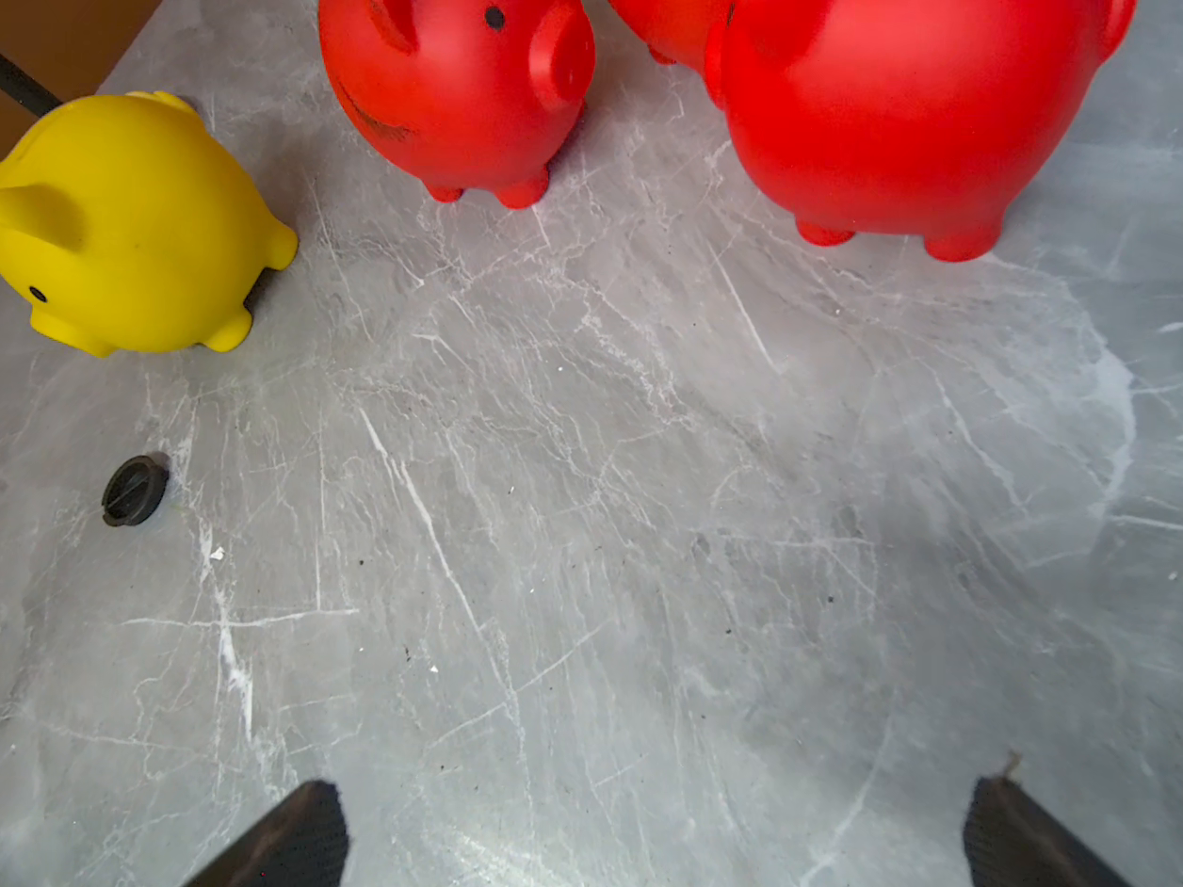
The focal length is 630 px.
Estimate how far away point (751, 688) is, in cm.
20.4
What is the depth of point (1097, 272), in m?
0.22
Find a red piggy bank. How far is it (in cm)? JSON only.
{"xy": [451, 17], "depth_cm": 24.3}
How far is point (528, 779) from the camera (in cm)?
21.6
